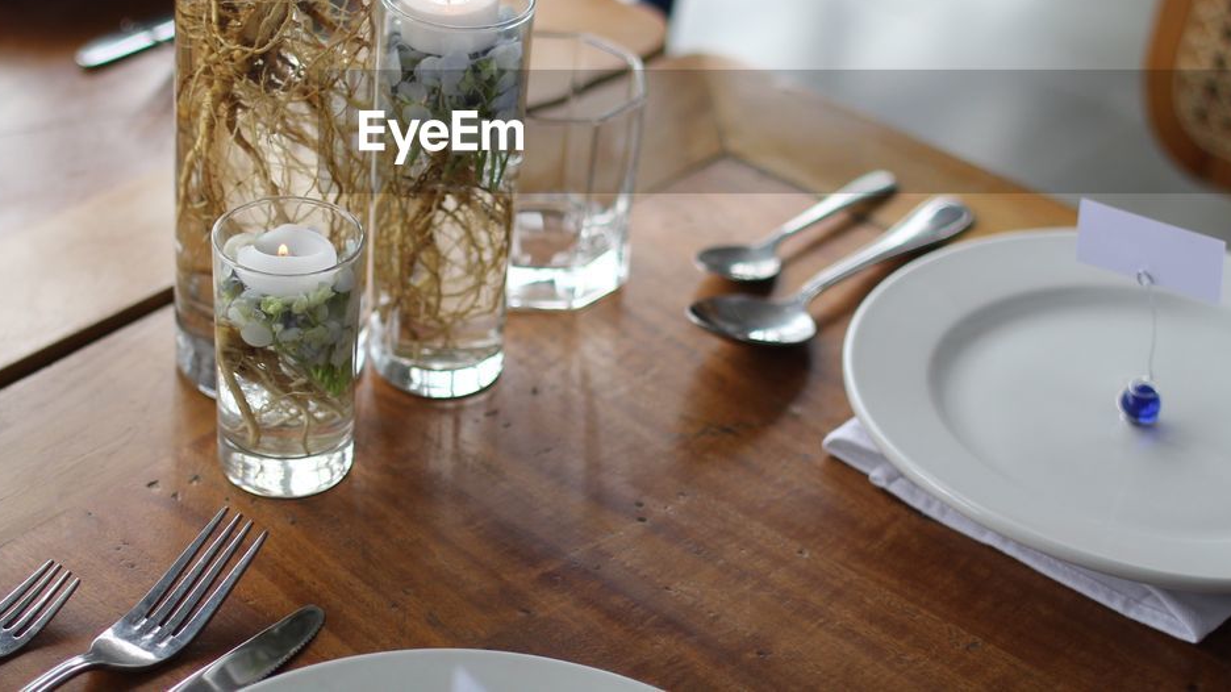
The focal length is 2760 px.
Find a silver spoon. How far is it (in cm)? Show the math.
Pixel: (792, 308)
Opposite edges: (704, 328), (967, 207)
Span in pixels = sqrt((967 - 704)^2 + (328 - 207)^2) = 289 px
Actual span ≈ 13.8 cm
Depth = focal length * actual span / span in pixels = 2760 * 13.8 / 289 = 131.8 cm
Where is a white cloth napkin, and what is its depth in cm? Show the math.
Pixel: (1092, 584)
Opposite edges: (822, 446), (1215, 628)
Span in pixels = sqrt((1215 - 822)^2 + (628 - 446)^2) = 433 px
Actual span ≈ 18.2 cm
Depth = focal length * actual span / span in pixels = 2760 * 18.2 / 433 = 116.0 cm
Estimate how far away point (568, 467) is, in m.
1.209
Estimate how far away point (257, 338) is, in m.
1.129
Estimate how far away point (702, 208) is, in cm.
140.9
